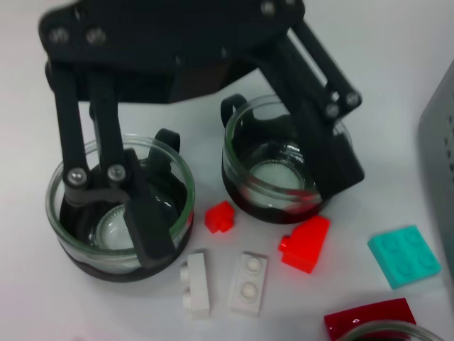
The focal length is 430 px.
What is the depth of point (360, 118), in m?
0.327
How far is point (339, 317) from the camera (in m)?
0.230
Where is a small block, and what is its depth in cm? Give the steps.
Pixel: (402, 253)
Endpoints: (381, 268), (426, 243)
Apparent size = √((426 - 381)² + (268 - 243)²) = 51 px
Actual size ≈ 3.2 cm
Distance = focal length × actual size / apparent size = 430 × 3.2 / 51 = 27.0 cm
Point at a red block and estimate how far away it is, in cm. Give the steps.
Pixel: (301, 248)
Endpoints: (293, 265), (311, 218)
Apparent size = √((311 - 293)² + (265 - 218)²) = 50 px
Actual size ≈ 3.0 cm
Distance = focal length × actual size / apparent size = 430 × 3.0 / 50 = 25.8 cm
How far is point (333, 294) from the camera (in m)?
0.246
